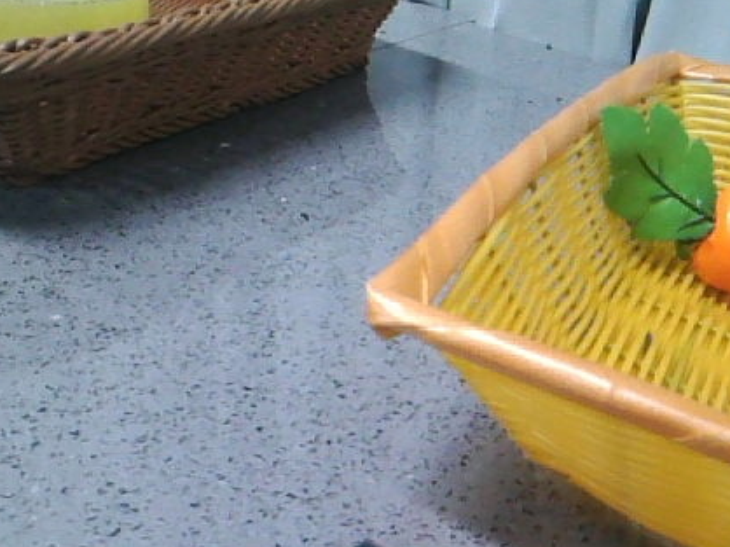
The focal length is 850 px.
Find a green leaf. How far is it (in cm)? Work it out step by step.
Position in the image: (662, 177)
Edges: (657, 105), (661, 238)
Size in the image = √((661 − 657)² + (238 − 105)²) = 133 px
True size ≈ 5.0 cm
Depth = focal length × true size / size in the image = 850 × 5.0 / 133 = 32.0 cm
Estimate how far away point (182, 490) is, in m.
0.231
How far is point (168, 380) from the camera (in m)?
0.269
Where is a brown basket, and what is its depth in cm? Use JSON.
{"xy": [23, 110], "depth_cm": 32.0}
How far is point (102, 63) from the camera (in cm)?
32.5
